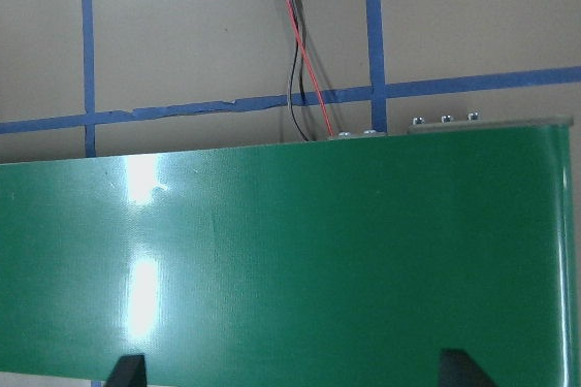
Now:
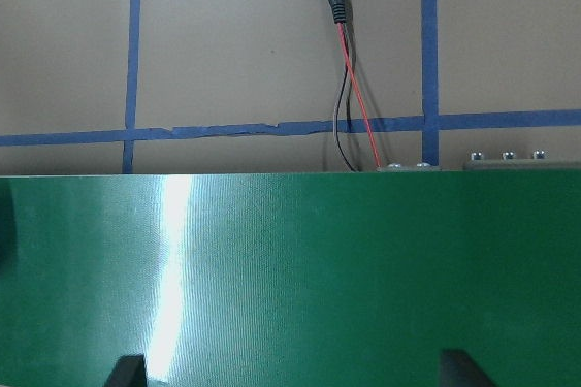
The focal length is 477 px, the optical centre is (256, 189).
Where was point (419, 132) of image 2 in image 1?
[368, 102]
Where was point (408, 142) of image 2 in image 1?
[358, 112]
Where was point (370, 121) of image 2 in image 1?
[322, 93]
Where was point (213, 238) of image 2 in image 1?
[179, 214]
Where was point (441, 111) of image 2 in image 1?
[387, 81]
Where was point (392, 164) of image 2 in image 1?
[342, 133]
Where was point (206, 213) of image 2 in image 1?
[171, 190]
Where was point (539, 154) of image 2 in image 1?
[473, 115]
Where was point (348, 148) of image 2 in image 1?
[302, 120]
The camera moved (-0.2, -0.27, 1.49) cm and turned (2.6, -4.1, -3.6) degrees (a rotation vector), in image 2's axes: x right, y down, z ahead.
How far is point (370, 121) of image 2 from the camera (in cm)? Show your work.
In image 1: (322, 93)
Lens distortion: small
Without the rotation = (322, 93) rotated by (-2.6, 4.1, 3.6) degrees = (362, 120)
Disparity in x = 362 − 370 = -8 px, too small to triangulate
Depth by eye ≈ 33.0 cm
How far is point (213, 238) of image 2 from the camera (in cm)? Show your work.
In image 1: (179, 214)
Lens distortion: small
Without the rotation = (179, 214) rotated by (-2.6, 4.1, 3.6) degrees = (211, 232)
Disparity in y = 232 − 238 = -6 px, too small to triangulate
Depth by eye ≈ 29.0 cm
